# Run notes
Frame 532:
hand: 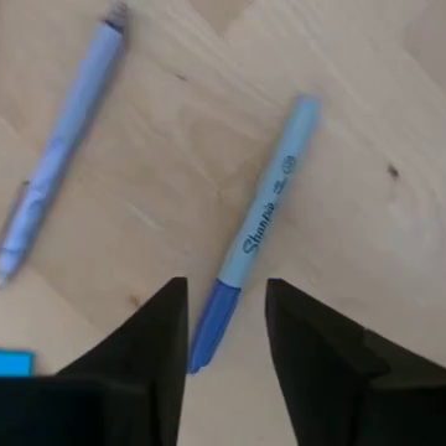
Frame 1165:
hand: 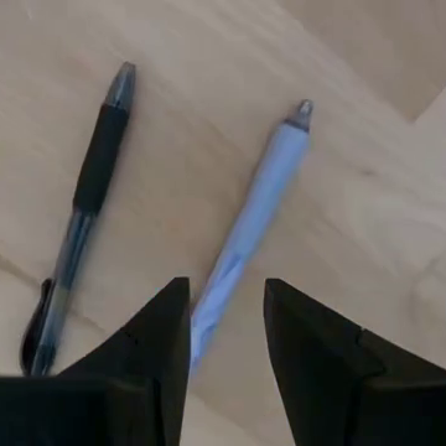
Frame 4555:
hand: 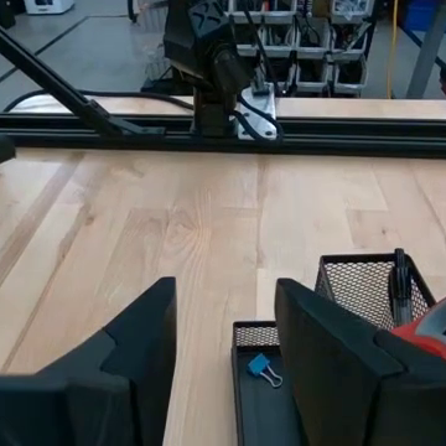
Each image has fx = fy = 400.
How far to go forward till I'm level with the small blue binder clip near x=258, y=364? 14.3 cm
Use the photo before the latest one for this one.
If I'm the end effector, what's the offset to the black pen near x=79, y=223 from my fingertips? 5.2 cm left, 0.2 cm up, 4.9 cm forward
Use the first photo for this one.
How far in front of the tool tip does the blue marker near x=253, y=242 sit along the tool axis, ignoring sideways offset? 6.6 cm
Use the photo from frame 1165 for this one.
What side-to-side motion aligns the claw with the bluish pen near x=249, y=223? 1.4 cm right
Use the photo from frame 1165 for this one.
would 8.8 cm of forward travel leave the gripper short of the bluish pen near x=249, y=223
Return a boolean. false
